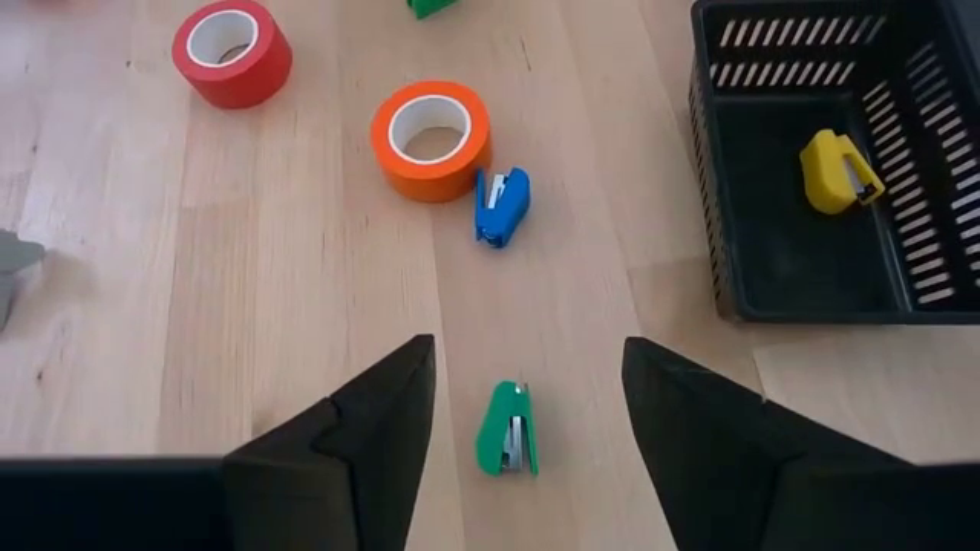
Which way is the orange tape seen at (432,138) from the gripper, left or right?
left
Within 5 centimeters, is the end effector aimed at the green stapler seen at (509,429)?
no
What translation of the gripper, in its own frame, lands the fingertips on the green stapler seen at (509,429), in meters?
left 0.002 meters, down 0.077 meters, forward 0.075 meters
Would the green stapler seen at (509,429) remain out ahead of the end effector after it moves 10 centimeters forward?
no
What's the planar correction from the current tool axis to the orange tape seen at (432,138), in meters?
left 0.042 meters, up 0.029 meters
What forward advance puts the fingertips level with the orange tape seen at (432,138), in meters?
0.190 meters
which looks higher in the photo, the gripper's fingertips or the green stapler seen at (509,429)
the gripper's fingertips
